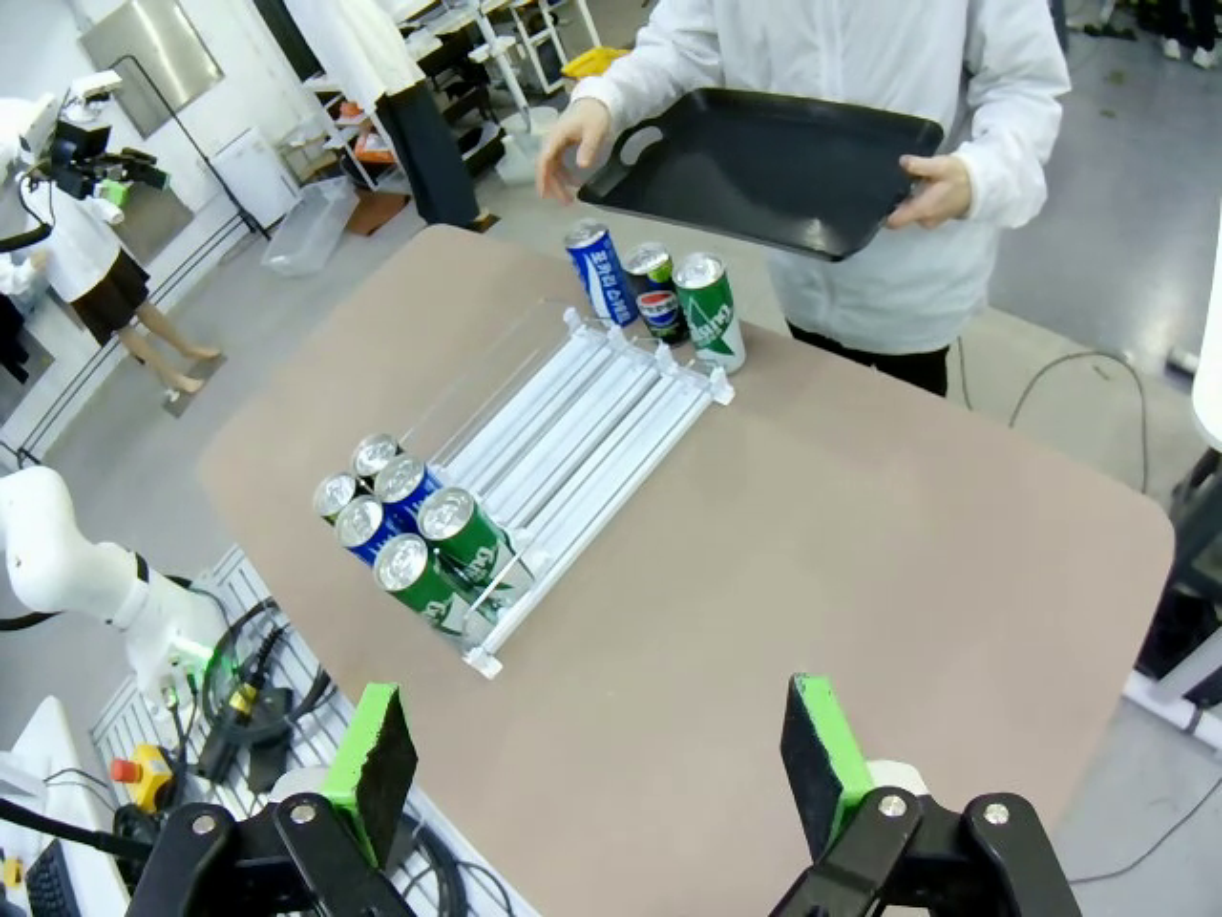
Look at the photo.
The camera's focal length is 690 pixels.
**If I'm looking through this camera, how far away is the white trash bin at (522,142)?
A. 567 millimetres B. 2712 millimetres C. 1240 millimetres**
B.

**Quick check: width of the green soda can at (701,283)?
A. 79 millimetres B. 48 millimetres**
B.

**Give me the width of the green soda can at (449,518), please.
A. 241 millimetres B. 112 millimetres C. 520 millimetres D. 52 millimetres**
D.

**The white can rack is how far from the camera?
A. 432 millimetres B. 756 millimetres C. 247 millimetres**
B.

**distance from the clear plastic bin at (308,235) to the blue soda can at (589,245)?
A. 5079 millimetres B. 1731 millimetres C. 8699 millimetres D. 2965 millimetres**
D.

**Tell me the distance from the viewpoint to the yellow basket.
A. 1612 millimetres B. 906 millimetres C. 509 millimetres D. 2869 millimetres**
D.

